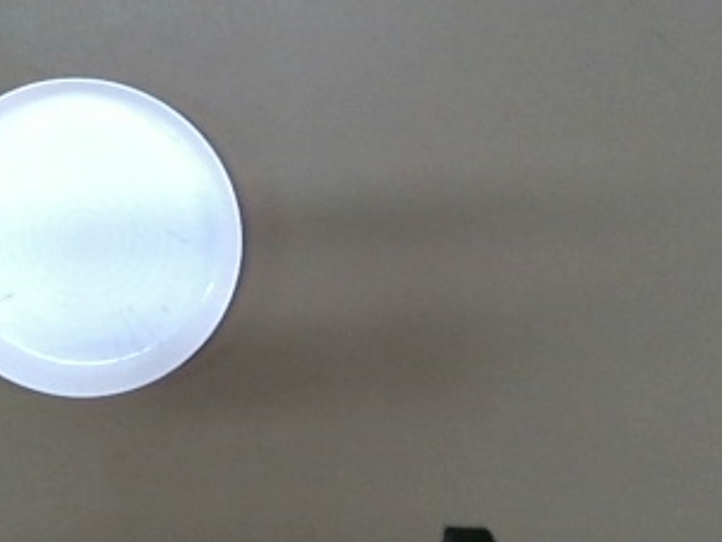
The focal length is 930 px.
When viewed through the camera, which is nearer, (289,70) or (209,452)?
(289,70)

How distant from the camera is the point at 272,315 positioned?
55.5 centimetres

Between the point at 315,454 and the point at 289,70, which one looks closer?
the point at 289,70

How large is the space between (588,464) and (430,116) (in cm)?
23.8

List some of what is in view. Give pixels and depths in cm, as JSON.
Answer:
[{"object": "white plate", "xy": [80, 236], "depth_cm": 52.4}]

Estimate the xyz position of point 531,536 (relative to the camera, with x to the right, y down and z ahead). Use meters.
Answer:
(0.104, 0.164, 0.608)

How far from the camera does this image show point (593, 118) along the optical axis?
0.556 meters

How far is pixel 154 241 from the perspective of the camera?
53.0cm

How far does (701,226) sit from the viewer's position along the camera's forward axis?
57.9 cm

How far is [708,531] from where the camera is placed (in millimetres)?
622

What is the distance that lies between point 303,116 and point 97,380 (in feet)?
0.644

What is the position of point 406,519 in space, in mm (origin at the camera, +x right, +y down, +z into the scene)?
(26, 153, 595)

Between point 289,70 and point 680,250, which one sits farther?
point 680,250

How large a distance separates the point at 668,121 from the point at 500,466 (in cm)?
23.0

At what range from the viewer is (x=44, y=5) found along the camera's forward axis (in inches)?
19.55

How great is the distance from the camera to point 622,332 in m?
0.587

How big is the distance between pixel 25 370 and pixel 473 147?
0.293 meters

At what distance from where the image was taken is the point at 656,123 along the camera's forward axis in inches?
22.10
